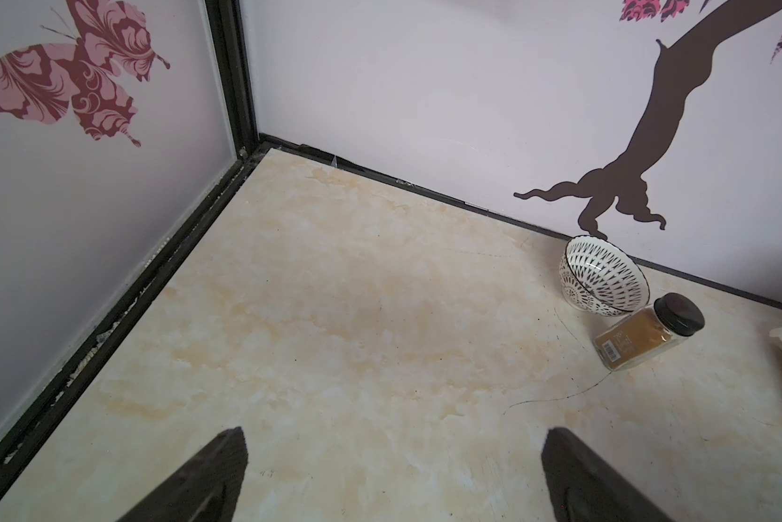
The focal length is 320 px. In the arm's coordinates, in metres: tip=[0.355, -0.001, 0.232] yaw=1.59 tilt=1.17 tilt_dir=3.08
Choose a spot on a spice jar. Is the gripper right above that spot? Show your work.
Spice jar: at (665, 322)
Spot straight below the gripper: (341, 511)
Offset right in the picture ≈ 0.317 m
Offset up in the picture ≈ 0.146 m
Picture right, in the arm's axes = (cos(yaw), sin(yaw)) = (cos(1.59), sin(1.59)) = (-0.019, 1.000)
Picture up, in the arm's axes = (-sin(yaw), cos(yaw)) = (-1.000, -0.019)
Move = offset right * picture right + offset up * picture up = 0.317 * (-0.019, 1.000) + 0.146 * (-1.000, -0.019) = (-0.152, 0.314) m
Target = tip + move = (0.355, -0.001) + (-0.152, 0.314) = (0.203, 0.313) m
Distance to move = sqrt((-0.152)^2 + 0.314^2) = 0.349 m
Lined up (within 0.02 m)? 0.349 >= 0.02, so no
